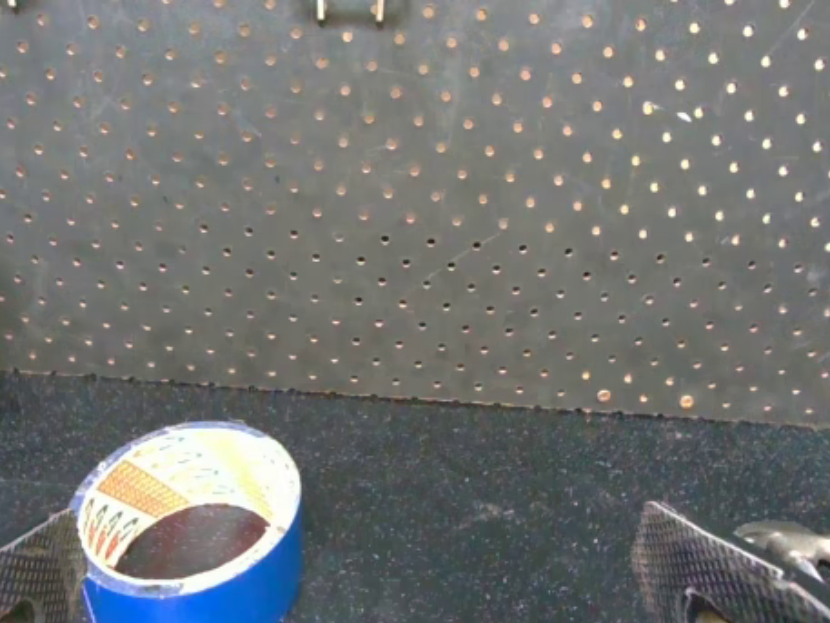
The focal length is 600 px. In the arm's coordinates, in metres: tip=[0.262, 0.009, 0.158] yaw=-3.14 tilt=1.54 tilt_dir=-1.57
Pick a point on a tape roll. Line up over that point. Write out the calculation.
Tape roll: pixel (195, 465)
Going straight down, the gripper lands: below the picture
Gap right in the picture ≈ -0.071 m
Gap up in the picture ≈ 0.128 m
Picture right, in the arm's axes = (cos(yaw), sin(yaw)) = (cos(-3.14), sin(-3.14)) = (-1.000, -0.002)
Picture up, in the arm's axes = (-sin(yaw), cos(yaw)) = (0.002, -1.000)
Move = gap right * picture right + gap up * picture up = -0.071 * (-1.000, -0.002) + 0.128 * (0.002, -1.000) = (0.071, -0.128) m
New position = tip + move = (0.262, 0.009) + (0.071, -0.128) = (0.333, -0.119) m
Length of the move = sqrt(0.071^2 + (-0.128)^2) = 0.146 m
Lined up before moving (within 0.02 m)? 0.146 >= 0.02, so no
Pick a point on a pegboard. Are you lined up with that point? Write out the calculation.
Pegboard: pixel (571, 206)
Going straight down, the gripper lands: below the picture
Gap right in the picture ≈ 0.109 m
Gap up in the picture ≈ 0.240 m
Picture right, in the arm's axes = (cos(yaw), sin(yaw)) = (cos(-3.14), sin(-3.14)) = (-1.000, -0.002)
Picture up, in the arm's axes = (-sin(yaw), cos(yaw)) = (0.002, -1.000)
Move = gap right * picture right + gap up * picture up = 0.109 * (-1.000, -0.002) + 0.240 * (0.002, -1.000) = (-0.109, -0.240) m
New position = tip + move = (0.262, 0.009) + (-0.109, -0.240) = (0.153, -0.231) m
Length of the move = sqrt((-0.109)^2 + (-0.240)^2) = 0.264 m
Lined up (within 0.02 m)? 0.264 >= 0.02, so no
